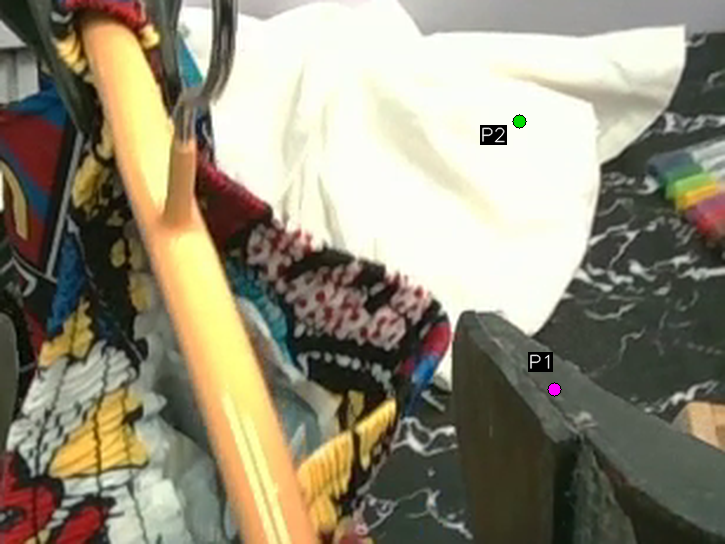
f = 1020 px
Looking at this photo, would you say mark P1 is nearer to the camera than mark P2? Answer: yes
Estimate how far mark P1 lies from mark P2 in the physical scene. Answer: about 0.721 m
